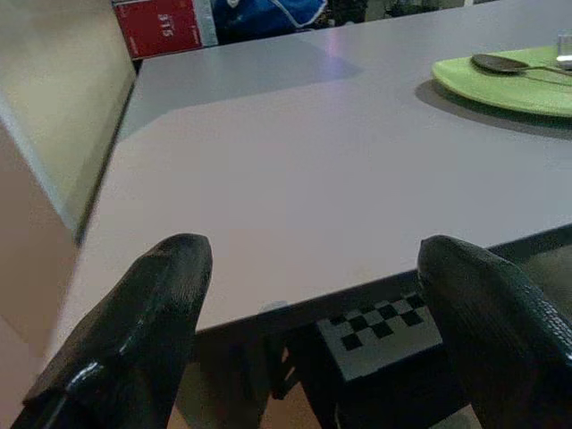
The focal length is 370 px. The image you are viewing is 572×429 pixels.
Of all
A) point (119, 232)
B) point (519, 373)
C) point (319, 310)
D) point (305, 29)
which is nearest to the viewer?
point (519, 373)

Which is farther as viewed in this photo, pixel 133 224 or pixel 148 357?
pixel 133 224

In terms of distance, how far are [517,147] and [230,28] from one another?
74.8 cm

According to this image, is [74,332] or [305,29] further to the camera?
[305,29]

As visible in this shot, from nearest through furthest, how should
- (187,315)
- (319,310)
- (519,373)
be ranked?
(519,373) < (187,315) < (319,310)

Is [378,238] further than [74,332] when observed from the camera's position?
Yes

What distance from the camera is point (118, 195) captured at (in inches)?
10.39

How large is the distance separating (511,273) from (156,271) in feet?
0.236

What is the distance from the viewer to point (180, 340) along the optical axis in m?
0.077

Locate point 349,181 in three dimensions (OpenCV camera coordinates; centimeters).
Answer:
(4.1, -2.2, 24.6)

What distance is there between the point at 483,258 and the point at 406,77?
408mm

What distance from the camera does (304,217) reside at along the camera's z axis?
21.6 cm

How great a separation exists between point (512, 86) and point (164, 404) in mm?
419

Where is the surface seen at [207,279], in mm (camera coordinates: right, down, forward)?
(-23, 18, 102)

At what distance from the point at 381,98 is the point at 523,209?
219mm

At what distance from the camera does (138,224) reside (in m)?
0.228

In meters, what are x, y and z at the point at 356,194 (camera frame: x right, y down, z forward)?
(0.043, -0.013, 0.232)

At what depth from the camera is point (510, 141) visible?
10.76 inches

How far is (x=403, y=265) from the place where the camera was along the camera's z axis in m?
0.175

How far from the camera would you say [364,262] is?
179mm

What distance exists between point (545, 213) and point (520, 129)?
0.123 metres

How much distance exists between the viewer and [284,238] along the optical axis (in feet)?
0.660

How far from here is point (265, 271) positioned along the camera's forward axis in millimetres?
180
